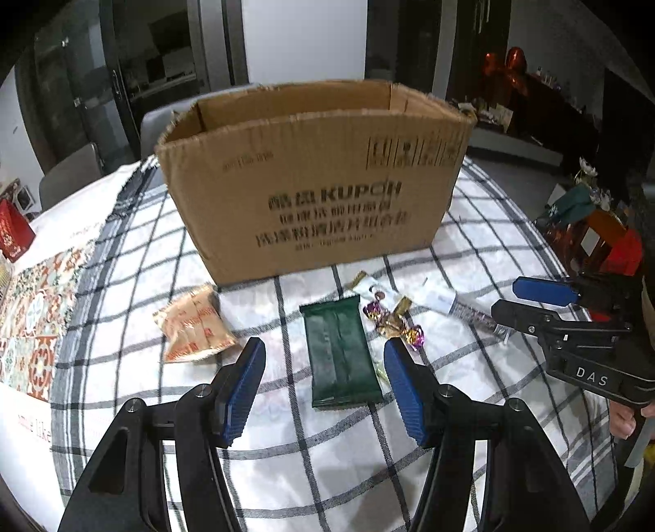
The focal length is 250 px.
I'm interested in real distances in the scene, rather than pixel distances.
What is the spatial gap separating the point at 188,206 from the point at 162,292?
13.5cm

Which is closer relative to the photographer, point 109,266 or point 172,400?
point 172,400

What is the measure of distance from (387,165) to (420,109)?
4.55 inches

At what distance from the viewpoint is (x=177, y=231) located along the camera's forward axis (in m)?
0.293

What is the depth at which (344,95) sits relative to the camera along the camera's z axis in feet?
0.763

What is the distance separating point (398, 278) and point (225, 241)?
0.166 m

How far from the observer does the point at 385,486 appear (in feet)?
0.439

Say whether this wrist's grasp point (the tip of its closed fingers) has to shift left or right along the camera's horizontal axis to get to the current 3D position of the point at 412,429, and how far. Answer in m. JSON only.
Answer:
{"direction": "right", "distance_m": 0.031}

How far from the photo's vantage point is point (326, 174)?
0.531 feet

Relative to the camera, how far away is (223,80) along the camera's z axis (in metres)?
0.965

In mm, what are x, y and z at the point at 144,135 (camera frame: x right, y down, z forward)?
(-489, -388, 469)

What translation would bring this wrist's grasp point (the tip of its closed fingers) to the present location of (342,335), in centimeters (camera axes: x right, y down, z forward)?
(1.5, 1.1, 6.8)

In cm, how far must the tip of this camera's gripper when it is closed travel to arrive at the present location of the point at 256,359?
4.0

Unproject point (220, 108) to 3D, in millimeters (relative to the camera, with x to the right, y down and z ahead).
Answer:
(-113, -184, 210)

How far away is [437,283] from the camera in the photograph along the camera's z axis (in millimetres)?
222

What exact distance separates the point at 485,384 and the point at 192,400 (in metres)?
0.222

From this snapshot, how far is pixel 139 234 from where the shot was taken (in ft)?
0.968

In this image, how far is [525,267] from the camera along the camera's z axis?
25.3 cm

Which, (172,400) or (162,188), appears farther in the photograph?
(162,188)

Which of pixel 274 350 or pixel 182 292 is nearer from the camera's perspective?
pixel 274 350

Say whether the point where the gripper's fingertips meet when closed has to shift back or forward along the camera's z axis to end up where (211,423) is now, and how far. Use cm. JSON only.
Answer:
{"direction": "back", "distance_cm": 6.6}

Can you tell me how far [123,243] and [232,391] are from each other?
0.351 meters

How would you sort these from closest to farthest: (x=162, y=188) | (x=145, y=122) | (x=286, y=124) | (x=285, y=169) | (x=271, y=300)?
(x=286, y=124) < (x=285, y=169) < (x=271, y=300) < (x=162, y=188) < (x=145, y=122)

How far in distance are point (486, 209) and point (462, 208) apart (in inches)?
1.96

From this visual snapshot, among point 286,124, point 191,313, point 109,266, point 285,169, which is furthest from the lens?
point 109,266

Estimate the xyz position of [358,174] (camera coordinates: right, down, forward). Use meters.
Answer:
(0.024, -0.074, 0.168)

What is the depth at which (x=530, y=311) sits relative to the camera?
0.123m
